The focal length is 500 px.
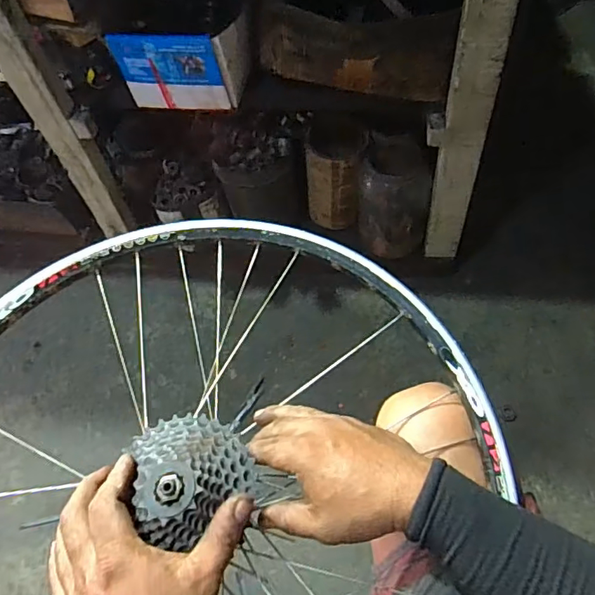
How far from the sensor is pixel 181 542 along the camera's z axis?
1.355 feet

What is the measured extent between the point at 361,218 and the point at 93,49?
23.40 inches

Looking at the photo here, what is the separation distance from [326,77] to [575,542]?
0.708m

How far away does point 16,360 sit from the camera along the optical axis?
1179mm

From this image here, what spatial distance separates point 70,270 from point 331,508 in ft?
1.215

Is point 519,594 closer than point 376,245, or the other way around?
point 519,594

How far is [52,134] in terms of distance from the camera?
3.017 feet

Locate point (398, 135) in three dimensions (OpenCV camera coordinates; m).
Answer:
(0.203, -0.326, 0.967)

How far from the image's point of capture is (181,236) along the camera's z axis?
1.906ft

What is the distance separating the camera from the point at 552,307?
1070 mm

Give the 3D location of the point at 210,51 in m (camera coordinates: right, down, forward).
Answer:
(-0.135, -0.386, 0.764)

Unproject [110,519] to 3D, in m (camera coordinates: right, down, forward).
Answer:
(-0.131, 0.155, 0.389)

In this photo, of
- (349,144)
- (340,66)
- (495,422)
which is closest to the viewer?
(495,422)

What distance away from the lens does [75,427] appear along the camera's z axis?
111.4cm

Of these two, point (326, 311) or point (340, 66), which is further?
point (326, 311)

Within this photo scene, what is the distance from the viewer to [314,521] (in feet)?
1.354

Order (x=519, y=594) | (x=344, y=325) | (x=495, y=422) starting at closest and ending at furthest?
(x=519, y=594), (x=495, y=422), (x=344, y=325)

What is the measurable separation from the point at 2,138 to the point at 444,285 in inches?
42.40

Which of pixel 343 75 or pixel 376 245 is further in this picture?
pixel 376 245

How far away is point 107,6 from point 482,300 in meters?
0.916

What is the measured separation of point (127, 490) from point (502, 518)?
0.283 meters

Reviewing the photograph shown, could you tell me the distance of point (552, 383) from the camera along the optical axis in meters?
1.020

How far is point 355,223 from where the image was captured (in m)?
1.103
